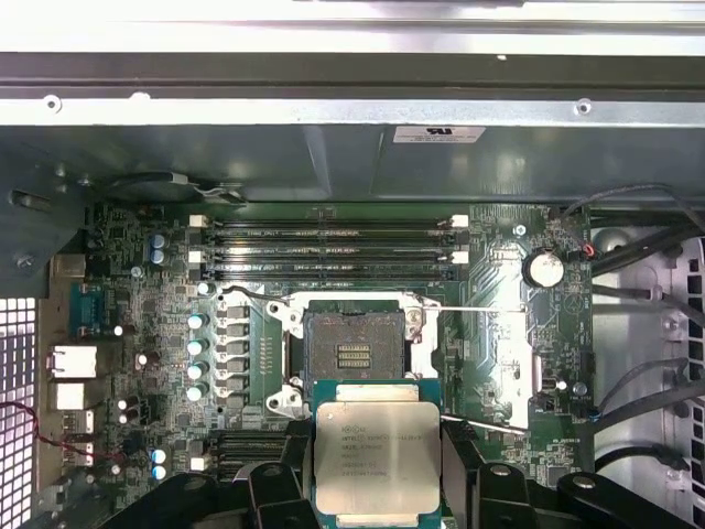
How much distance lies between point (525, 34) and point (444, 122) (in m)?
0.032

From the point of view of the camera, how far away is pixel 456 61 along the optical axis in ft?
0.366

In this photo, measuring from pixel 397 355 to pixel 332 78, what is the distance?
0.582 ft

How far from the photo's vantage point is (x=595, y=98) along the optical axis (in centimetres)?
11.3

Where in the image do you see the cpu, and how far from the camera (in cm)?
[378,457], 14.3 cm

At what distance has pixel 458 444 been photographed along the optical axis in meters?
0.128

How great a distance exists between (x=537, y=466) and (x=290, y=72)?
0.841 feet

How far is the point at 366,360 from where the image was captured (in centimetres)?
25.6

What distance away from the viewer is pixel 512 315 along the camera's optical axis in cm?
21.4

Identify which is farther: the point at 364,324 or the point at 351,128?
the point at 364,324

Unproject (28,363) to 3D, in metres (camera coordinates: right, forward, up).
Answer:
(-0.164, 0.217, -0.047)

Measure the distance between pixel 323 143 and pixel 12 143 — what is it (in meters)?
0.119

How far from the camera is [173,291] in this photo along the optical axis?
0.261m

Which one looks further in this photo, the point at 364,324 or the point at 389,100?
the point at 364,324

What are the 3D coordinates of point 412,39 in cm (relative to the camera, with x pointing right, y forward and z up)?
(1.6, 11.2, 6.0)

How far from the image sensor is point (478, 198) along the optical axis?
258 millimetres

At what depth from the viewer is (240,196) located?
0.828 feet

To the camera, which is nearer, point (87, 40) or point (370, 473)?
point (87, 40)
